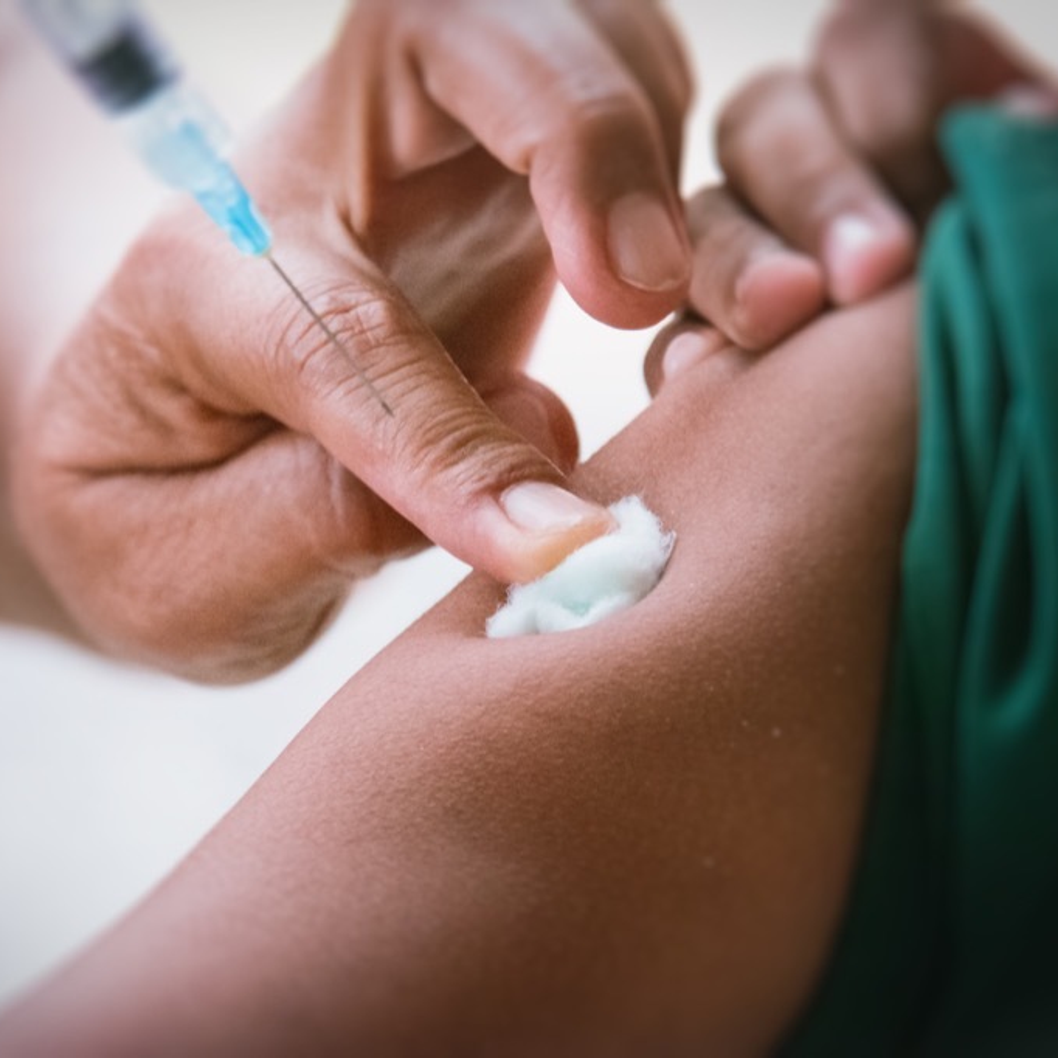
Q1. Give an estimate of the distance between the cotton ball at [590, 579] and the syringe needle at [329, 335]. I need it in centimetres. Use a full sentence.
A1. A string stretched from the cotton ball at [590, 579] to the syringe needle at [329, 335] would measure 5.1 cm.

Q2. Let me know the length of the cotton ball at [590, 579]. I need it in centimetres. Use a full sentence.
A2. Measured end to end, the cotton ball at [590, 579] is approximately 2.9 cm.

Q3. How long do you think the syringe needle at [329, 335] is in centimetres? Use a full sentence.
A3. A ruler laid along the syringe needle at [329, 335] would read about 2.5 cm.

